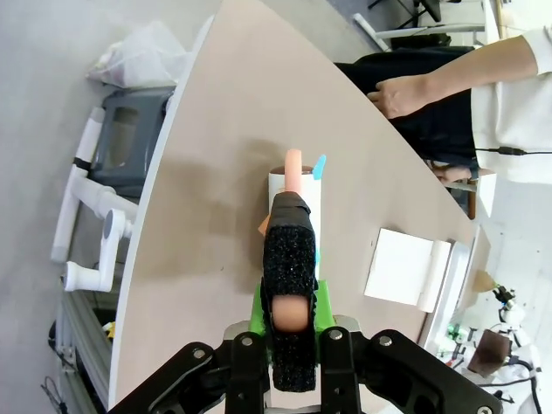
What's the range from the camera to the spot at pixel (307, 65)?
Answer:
Somewhere near 28.4 cm.
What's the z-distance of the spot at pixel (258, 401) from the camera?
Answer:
It's about 7.7 cm away.
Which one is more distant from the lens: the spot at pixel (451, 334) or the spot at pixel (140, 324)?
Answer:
The spot at pixel (451, 334) is more distant.
